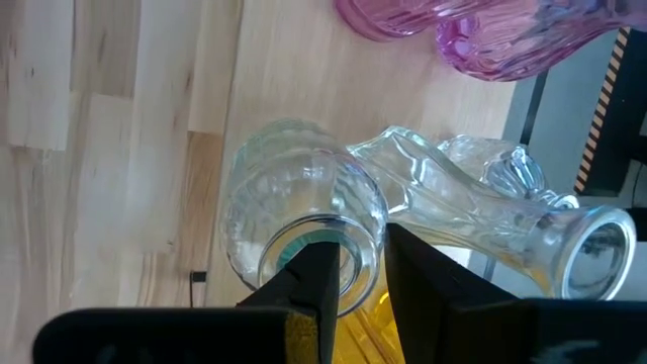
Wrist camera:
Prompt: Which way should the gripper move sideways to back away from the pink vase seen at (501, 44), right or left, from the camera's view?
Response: Left

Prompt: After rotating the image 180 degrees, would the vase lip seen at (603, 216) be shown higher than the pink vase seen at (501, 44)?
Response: Yes

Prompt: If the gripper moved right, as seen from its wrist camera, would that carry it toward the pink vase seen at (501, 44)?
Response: Yes

